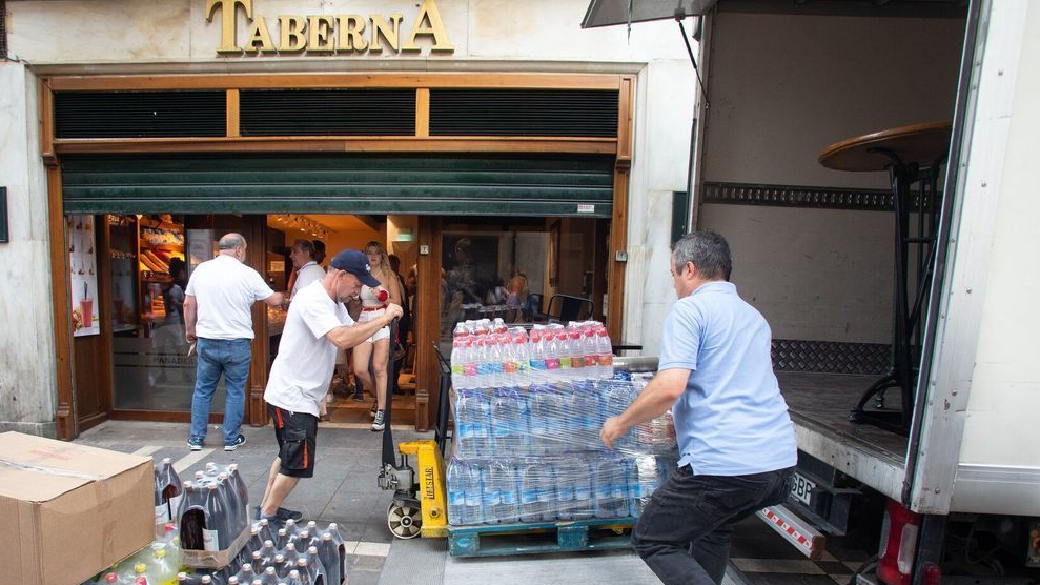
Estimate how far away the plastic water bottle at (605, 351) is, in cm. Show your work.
Edge pixels: (601, 324), (606, 378)
Real span ≈ 32.4 cm
Apparent span = sqrt((606 - 601)^2 + (378 - 324)^2) = 54 px
Focal length ≈ 610 px
Distance = focal length * real span / apparent span = 610 * 32.4 / 54 = 366.0 cm
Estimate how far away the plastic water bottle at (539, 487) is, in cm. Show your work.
Edge pixels: (536, 458), (538, 522)
Real span ≈ 37.9 cm
Apparent span = sqrt((538 - 536)^2 + (522 - 458)^2) = 64 px
Distance = focal length * real span / apparent span = 610 * 37.9 / 64 = 361.2 cm
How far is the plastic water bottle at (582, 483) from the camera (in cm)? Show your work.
Edge pixels: (583, 457), (582, 519)
Real span ≈ 36.7 cm
Apparent span = sqrt((583 - 582)^2 + (519 - 457)^2) = 62 px
Distance = focal length * real span / apparent span = 610 * 36.7 / 62 = 361.1 cm
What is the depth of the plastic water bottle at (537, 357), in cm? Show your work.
Edge pixels: (536, 325), (539, 382)
Real span ≈ 34.4 cm
Apparent span = sqrt((539 - 536)^2 + (382 - 325)^2) = 57 px
Distance = focal length * real span / apparent span = 610 * 34.4 / 57 = 368.1 cm
